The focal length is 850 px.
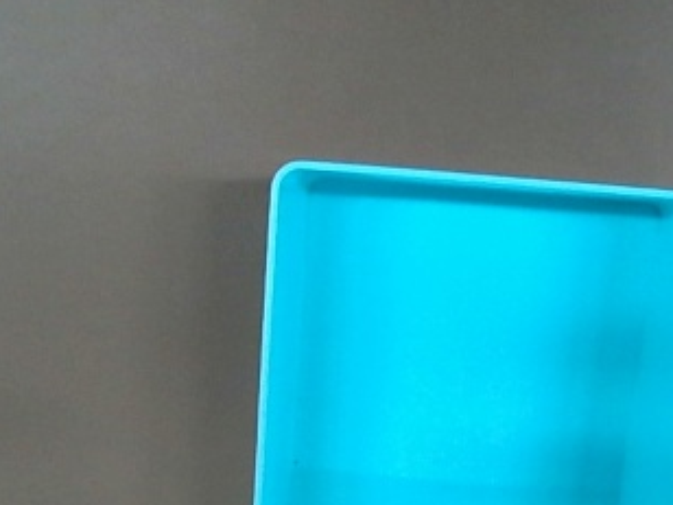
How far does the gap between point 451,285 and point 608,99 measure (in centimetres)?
14.6

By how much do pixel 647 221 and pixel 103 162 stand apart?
0.337 meters

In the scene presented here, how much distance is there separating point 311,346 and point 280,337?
0.197ft

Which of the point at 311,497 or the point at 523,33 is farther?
the point at 311,497

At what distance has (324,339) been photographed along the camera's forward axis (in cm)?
53.5

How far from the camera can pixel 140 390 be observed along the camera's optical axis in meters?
0.548

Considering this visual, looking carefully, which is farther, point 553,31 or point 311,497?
point 311,497

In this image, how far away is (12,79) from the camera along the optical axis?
0.528m

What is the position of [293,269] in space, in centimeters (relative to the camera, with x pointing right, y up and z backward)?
(-2.5, -1.1, -49.7)

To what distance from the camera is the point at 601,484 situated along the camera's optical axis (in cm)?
53.7

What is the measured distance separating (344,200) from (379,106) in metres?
0.060

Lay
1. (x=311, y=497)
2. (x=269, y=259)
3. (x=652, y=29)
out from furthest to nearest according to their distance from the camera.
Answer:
(x=311, y=497), (x=652, y=29), (x=269, y=259)

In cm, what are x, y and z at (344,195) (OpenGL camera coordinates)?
(0.5, 3.4, -52.3)

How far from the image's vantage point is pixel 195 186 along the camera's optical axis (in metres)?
0.530

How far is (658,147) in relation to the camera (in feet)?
1.682

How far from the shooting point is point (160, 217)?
21.00 inches

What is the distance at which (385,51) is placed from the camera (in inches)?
20.25

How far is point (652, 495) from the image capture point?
495mm

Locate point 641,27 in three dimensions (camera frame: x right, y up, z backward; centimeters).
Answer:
(18.0, 13.2, -50.5)

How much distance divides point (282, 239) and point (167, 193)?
0.356 feet

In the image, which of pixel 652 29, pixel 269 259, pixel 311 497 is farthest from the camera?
pixel 311 497

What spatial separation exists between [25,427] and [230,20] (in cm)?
29.4
